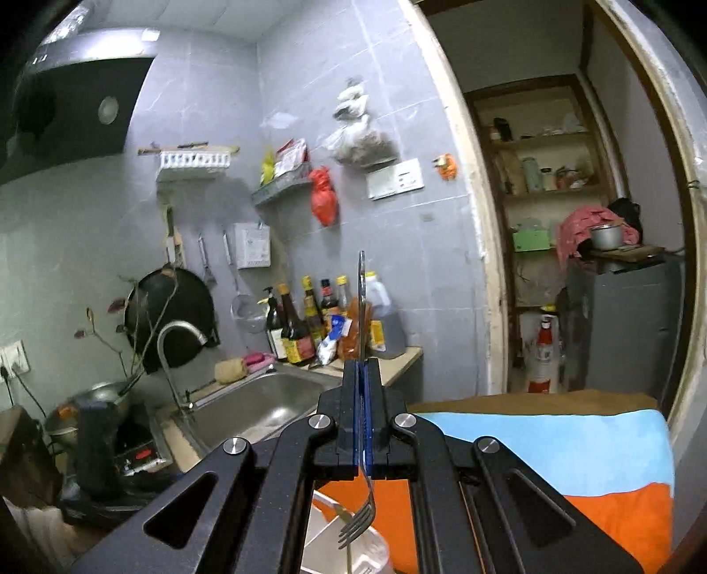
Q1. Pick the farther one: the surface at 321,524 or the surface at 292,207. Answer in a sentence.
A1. I think the surface at 292,207.

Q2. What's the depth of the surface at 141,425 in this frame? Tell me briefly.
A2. About 491 mm.

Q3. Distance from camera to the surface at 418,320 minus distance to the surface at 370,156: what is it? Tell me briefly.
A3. 116 mm, approximately.

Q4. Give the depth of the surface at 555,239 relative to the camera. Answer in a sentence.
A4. It's roughly 1452 mm from the lens.

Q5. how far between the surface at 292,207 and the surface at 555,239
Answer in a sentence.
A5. It's about 1672 mm.

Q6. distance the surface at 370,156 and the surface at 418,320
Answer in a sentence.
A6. That's roughly 492 mm.

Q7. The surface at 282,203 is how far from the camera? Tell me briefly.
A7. 1015 mm, roughly.

